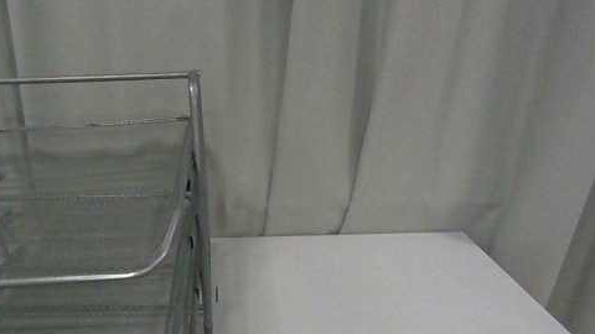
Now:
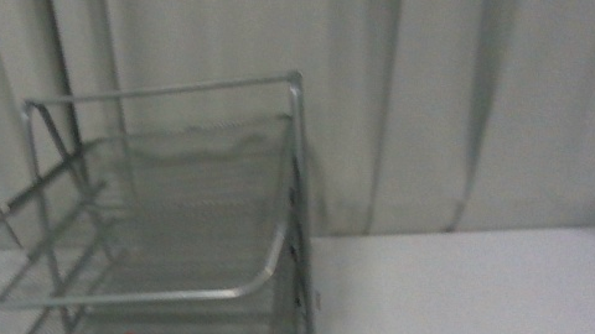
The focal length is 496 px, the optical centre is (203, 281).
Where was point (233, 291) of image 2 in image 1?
[132, 273]
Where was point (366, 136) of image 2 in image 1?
[260, 141]
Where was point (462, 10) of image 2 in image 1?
[343, 30]
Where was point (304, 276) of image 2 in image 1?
[201, 265]
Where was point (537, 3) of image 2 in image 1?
[402, 31]
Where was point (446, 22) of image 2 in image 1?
[329, 40]
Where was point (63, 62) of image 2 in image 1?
out of view
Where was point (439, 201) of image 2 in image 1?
[326, 204]
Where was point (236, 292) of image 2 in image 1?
[135, 273]
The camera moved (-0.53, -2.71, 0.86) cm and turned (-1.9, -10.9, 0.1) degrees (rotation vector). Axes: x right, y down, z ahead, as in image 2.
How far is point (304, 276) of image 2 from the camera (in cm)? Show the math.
Same point in image 1: (201, 265)
Lens distortion: small
With the camera's turn undone = (201, 265) rotated by (1.9, 10.9, -0.1) degrees = (296, 248)
Disparity in y = 248 − 276 = -28 px
Pixels from centre = 248 − 281 = -33 px
Depth = (focal length × move down − pixels from centre × move ahead) ÷ disparity = (496 × (-2.71) − (-33) × 0.86) ÷ (-28) = (-1344.16 − (-28.38)) ÷ (-28) = -1315.78 ÷ (-28) = 47.0 cm
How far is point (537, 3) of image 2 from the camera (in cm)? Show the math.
Same point in image 1: (402, 31)
Lens distortion: small
With the camera's turn undone = (402, 31) rotated by (1.9, 10.9, -0.1) degrees = (527, -18)
Disparity in y = -18 − 3 = -21 px
Pixels from centre = -18 − 281 = -299 px
Depth = (focal length × move down − pixels from centre × move ahead) ÷ disparity = (496 × (-2.71) − (-299) × 0.86) ÷ (-21) = (-1344.16 − (-257.14)) ÷ (-21) = -1087.02 ÷ (-21) = 51.8 cm
